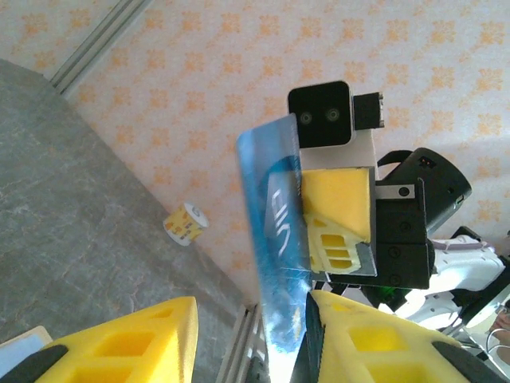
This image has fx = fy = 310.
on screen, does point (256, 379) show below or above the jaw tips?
below
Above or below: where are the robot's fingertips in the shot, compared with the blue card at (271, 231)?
below
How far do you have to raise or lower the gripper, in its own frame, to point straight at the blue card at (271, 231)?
up by 0.02 m
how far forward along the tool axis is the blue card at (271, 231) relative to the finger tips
approximately 0.01 m
